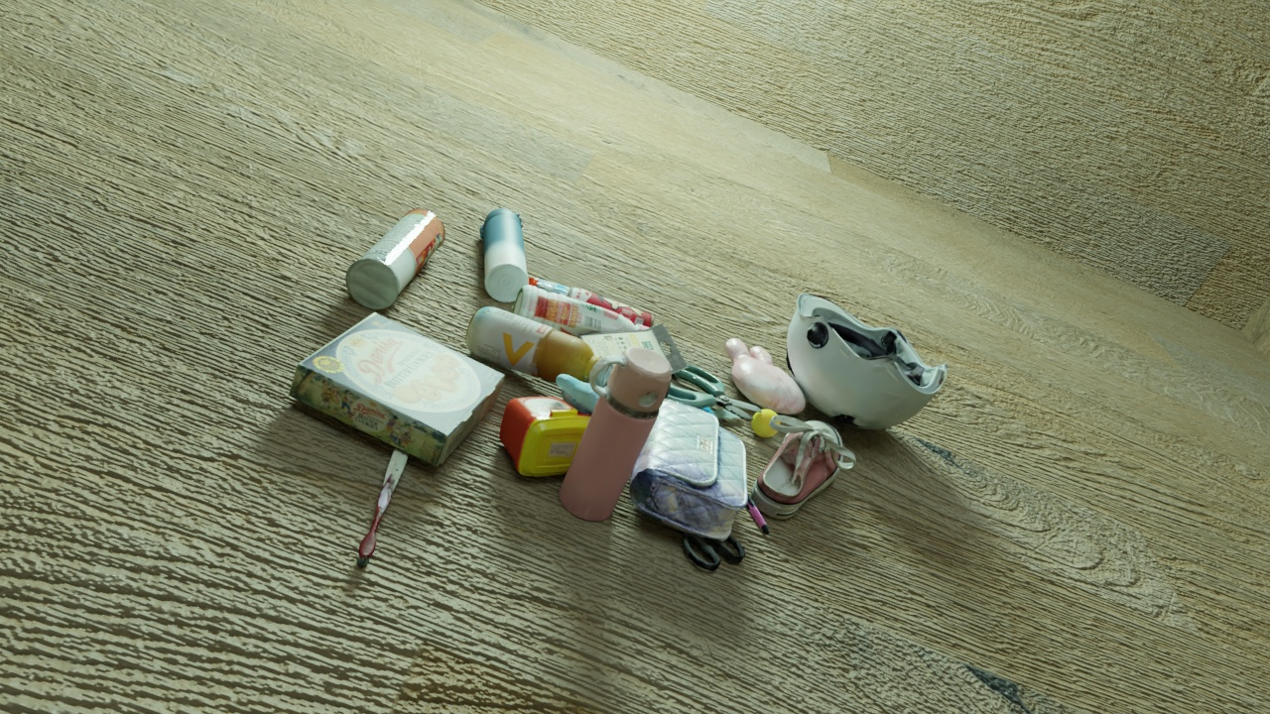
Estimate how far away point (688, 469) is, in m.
1.042
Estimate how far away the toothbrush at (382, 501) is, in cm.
89.8
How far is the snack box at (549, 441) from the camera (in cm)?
103.7
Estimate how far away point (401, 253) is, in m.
1.227
